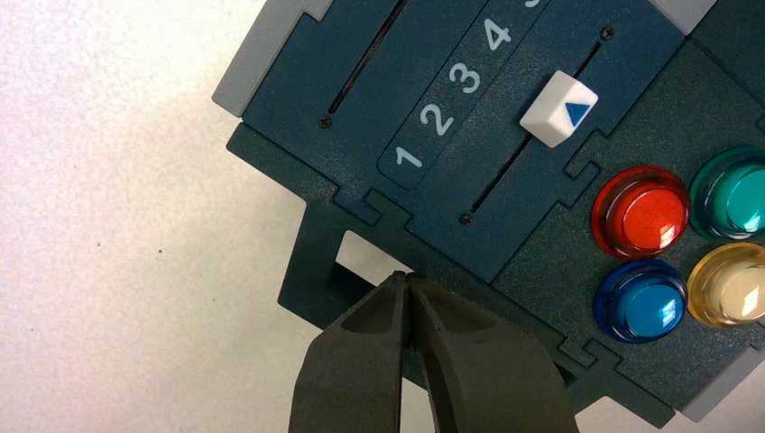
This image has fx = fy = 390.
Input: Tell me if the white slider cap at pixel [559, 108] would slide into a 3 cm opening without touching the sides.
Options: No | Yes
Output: Yes
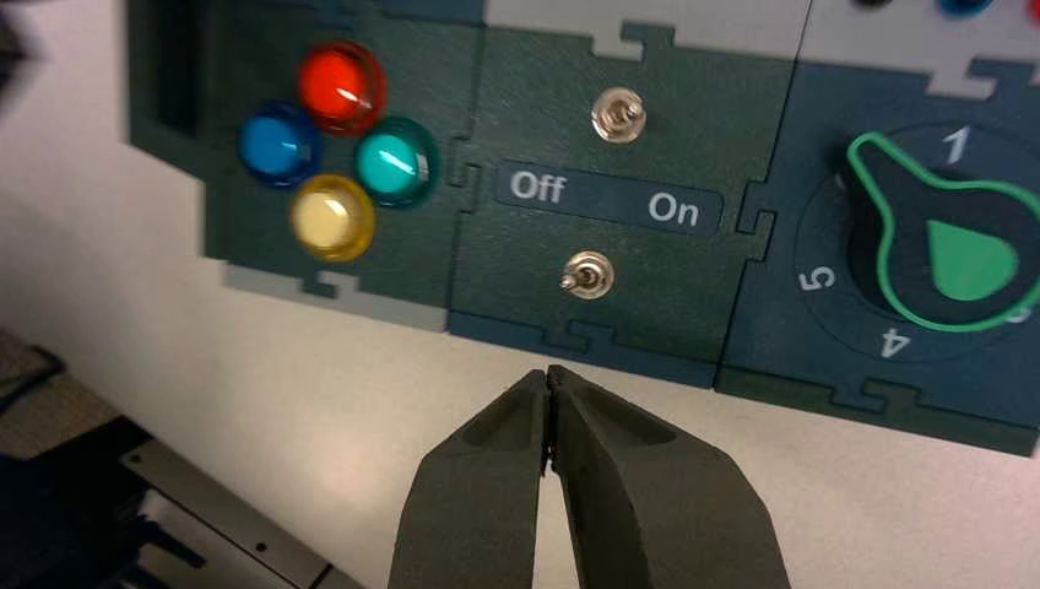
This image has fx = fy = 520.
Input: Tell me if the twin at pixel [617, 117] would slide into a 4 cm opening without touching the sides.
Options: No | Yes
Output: Yes
